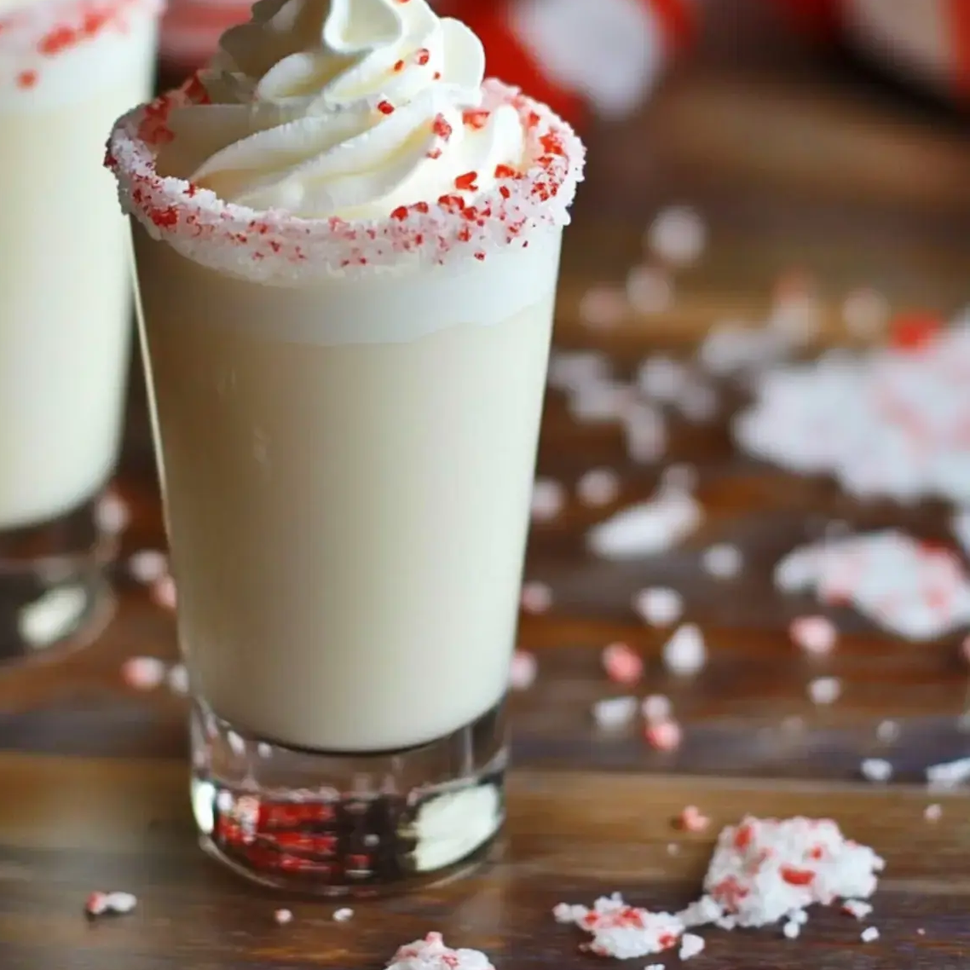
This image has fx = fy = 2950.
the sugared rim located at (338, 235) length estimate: 4.7 centimetres
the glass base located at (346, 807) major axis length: 3.6 centimetres
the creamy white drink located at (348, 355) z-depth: 31.6 centimetres
